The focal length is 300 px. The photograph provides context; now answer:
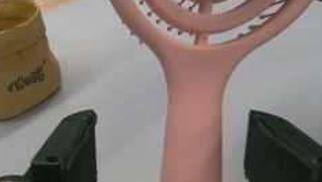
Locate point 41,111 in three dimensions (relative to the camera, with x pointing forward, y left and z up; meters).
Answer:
(0.258, 0.108, -0.019)

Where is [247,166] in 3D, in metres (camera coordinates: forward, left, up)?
(0.101, -0.029, -0.026)

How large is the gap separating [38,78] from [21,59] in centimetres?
2.4

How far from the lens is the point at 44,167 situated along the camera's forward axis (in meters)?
0.07

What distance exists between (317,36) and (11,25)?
324 mm

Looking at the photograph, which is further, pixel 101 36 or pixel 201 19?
pixel 101 36

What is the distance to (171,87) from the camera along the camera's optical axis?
0.349 ft

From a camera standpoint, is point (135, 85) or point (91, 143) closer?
point (91, 143)

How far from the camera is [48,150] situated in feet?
0.24

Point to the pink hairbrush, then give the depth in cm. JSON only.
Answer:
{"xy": [192, 150], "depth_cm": 10.4}

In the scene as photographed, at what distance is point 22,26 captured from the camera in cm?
22.1

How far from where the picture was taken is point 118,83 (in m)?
0.29

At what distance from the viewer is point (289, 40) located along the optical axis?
0.34 meters

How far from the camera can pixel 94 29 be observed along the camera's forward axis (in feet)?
1.22

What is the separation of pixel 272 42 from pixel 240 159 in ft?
0.56

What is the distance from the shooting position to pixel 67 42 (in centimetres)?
34.9
